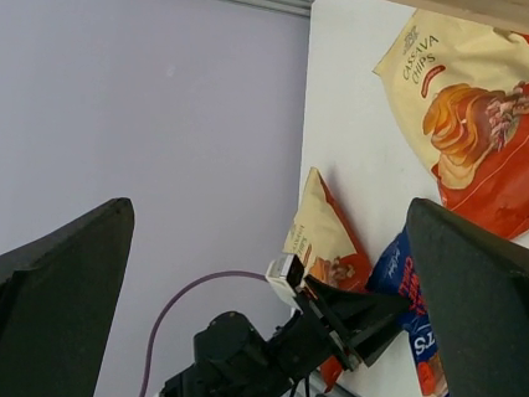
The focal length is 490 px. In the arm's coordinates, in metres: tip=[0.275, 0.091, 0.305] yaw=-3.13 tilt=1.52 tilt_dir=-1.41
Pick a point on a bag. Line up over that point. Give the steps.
Bag: at (488, 108)
Spot straight below the gripper: right of the image
Gap right in the image ≈ -0.139 m
Gap up in the image ≈ 0.182 m
Image right, in the arm's axes = (cos(yaw), sin(yaw)) = (cos(-3.13), sin(-3.13)) = (-1.000, -0.012)
Image up, in the arm's axes = (-sin(yaw), cos(yaw)) = (0.012, -1.000)
Move = gap right * image right + gap up * image up = -0.139 * (-1.000, -0.012) + 0.182 * (0.012, -1.000) = (0.141, -0.180) m
New position = tip + move = (0.275, 0.091) + (0.141, -0.180) = (0.416, -0.089) m
Distance to move = sqrt(0.141^2 + (-0.180)^2) = 0.229 m
Lined up before moving (within 0.02 m)? 0.229 >= 0.02, so no
